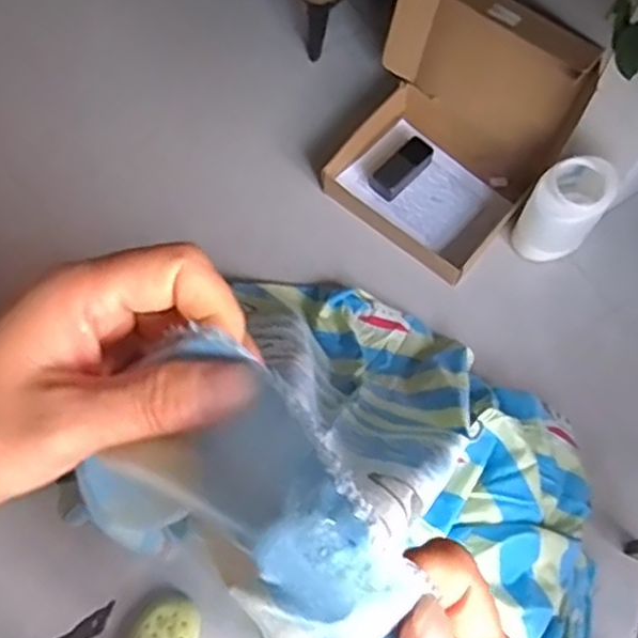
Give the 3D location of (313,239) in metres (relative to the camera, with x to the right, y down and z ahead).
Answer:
(-0.010, -0.146, 1.398)

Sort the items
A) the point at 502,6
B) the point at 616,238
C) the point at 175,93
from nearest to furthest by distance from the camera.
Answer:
the point at 502,6 < the point at 616,238 < the point at 175,93

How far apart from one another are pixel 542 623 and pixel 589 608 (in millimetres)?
135

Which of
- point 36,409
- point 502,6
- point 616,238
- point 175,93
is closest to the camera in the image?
point 36,409

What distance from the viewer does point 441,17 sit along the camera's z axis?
4.294 feet

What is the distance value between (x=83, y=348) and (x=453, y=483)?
91.3 centimetres

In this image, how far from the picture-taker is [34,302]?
0.746 feet

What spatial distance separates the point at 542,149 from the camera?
1.295m

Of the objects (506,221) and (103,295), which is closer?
(103,295)

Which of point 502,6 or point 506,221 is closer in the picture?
point 502,6

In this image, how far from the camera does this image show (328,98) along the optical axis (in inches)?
58.76

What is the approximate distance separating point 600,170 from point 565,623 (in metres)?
0.706

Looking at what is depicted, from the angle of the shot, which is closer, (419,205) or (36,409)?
(36,409)

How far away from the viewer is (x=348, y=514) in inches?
7.69

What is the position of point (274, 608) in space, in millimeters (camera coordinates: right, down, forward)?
(-11, 74, 200)

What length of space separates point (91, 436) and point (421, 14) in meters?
1.277

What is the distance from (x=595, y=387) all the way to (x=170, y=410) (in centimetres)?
122.2

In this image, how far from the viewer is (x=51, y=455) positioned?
222 mm

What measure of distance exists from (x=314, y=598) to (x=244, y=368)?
0.070 m

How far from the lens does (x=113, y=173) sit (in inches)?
62.30

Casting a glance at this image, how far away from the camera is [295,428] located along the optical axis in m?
0.214

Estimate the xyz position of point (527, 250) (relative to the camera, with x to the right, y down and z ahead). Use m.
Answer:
(0.374, -0.123, 1.347)

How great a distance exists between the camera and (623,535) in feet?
4.060
